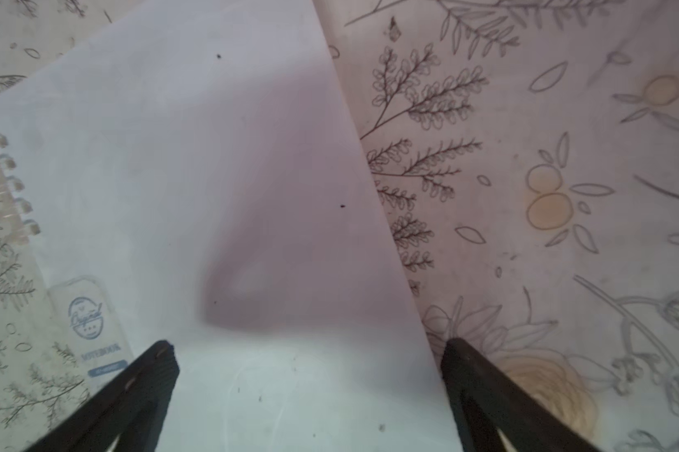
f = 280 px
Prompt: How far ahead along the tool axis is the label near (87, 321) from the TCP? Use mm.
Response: That'd be 31 mm.

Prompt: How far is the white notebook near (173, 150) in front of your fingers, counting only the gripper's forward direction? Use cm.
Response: About 4.5 cm, forward only.

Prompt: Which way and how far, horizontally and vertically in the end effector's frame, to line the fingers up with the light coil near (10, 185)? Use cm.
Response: It's 14.5 cm left and 3.4 cm up.

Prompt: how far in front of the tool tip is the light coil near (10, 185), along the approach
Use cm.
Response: That'd be 5.9 cm.

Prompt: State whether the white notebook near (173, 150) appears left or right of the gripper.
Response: Hmm, left.

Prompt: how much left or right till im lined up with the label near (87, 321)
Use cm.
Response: 10.6 cm left or so.

